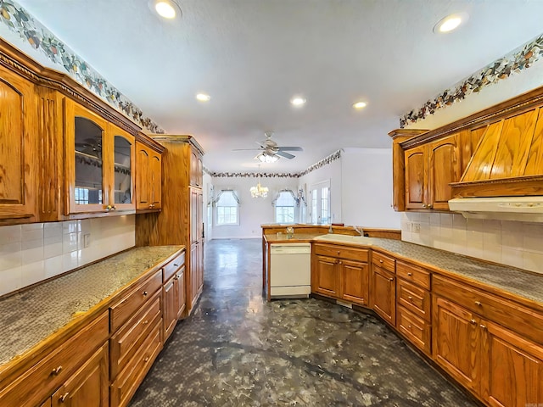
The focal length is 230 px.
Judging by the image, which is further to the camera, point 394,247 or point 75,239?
point 394,247

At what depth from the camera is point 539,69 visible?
1840 mm

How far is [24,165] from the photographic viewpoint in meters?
1.21

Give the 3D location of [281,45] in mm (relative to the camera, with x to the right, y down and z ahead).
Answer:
(76, -1233, 1824)

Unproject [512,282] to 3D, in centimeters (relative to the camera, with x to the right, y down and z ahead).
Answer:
(167, 55, 162)

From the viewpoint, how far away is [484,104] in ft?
7.40

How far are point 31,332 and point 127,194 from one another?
1.33 metres

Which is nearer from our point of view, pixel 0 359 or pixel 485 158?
pixel 0 359

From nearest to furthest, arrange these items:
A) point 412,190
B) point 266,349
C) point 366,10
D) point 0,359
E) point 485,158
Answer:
point 0,359, point 366,10, point 485,158, point 266,349, point 412,190

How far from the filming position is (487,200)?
1.65m

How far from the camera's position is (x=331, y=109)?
3115 mm

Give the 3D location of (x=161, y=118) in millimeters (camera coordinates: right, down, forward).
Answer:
(-1579, -1225, 3363)

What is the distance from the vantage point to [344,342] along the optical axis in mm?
2445

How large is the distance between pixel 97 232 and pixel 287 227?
8.69ft

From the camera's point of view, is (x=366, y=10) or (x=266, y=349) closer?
(x=366, y=10)

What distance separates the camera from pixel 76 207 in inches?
58.9

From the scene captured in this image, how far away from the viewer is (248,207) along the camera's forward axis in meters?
9.48

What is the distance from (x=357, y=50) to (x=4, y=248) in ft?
9.14

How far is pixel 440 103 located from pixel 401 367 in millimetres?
2825

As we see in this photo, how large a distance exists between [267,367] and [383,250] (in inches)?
69.7

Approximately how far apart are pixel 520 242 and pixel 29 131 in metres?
3.44

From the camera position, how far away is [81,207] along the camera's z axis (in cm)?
155

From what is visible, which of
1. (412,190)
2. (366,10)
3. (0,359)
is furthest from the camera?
(412,190)
